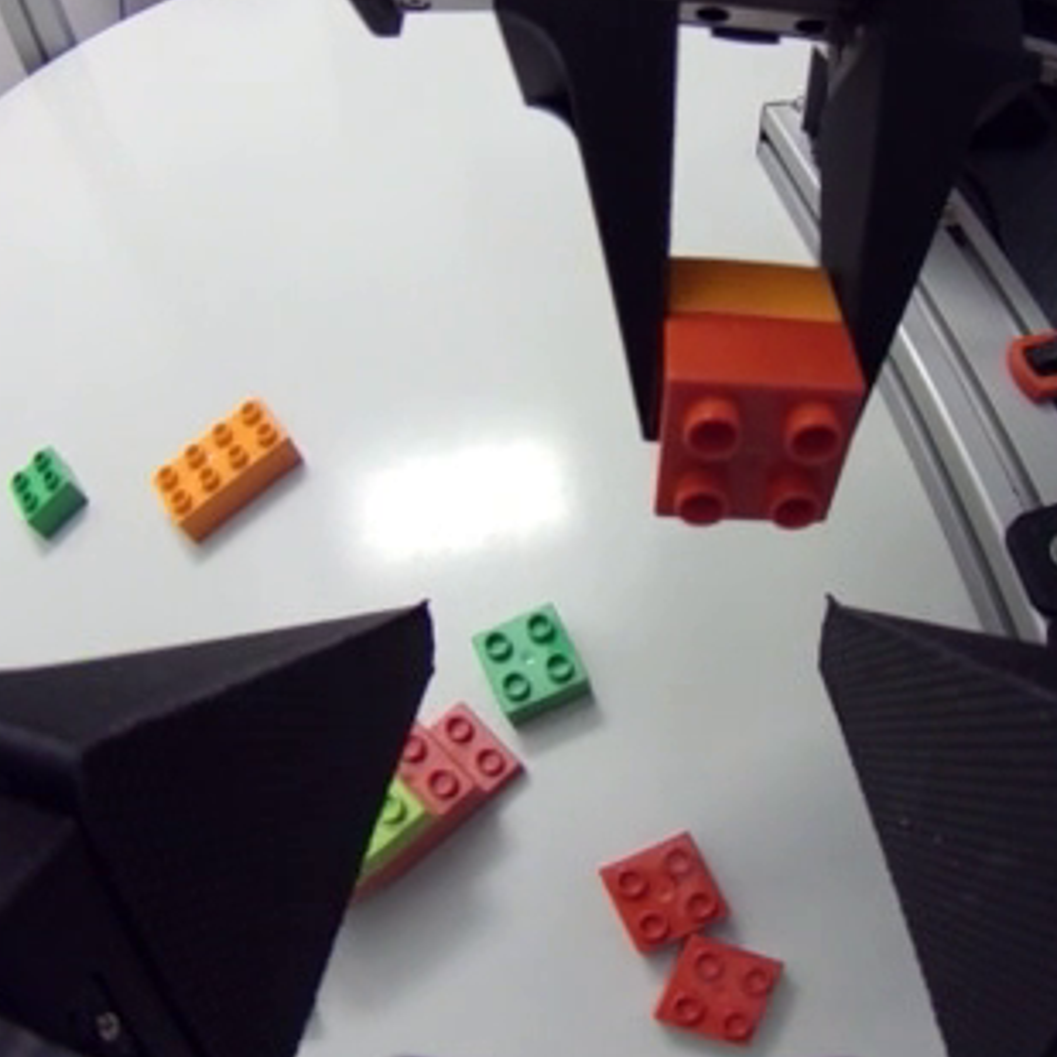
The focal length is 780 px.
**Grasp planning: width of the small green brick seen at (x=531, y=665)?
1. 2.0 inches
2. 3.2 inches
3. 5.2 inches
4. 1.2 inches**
4. 1.2 inches

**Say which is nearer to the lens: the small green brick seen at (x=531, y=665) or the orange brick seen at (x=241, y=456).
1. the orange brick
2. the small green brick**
2. the small green brick

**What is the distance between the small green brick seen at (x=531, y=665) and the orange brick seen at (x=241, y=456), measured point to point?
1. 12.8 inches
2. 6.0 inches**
2. 6.0 inches

